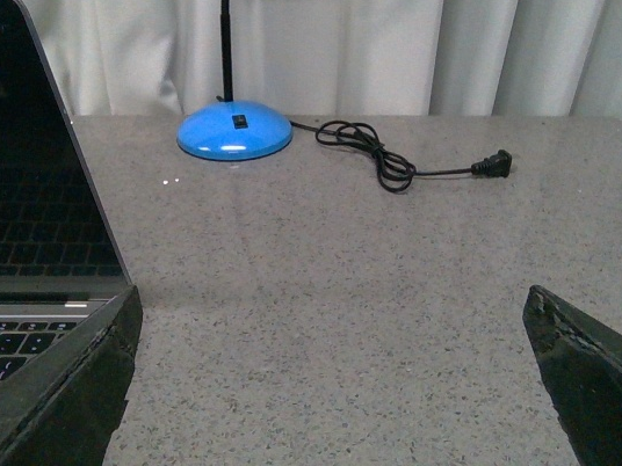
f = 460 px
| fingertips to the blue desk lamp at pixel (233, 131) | 0.450m |
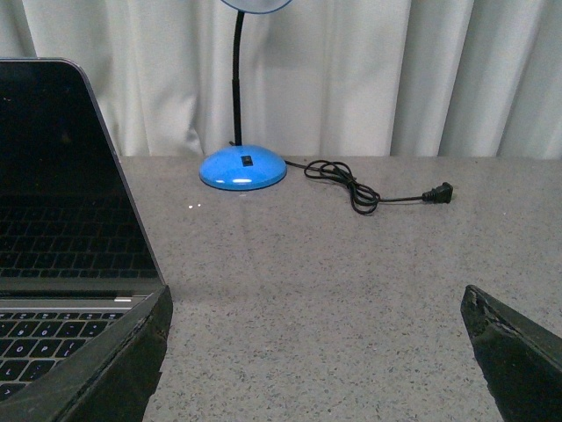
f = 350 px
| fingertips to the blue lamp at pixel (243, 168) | 0.449m |
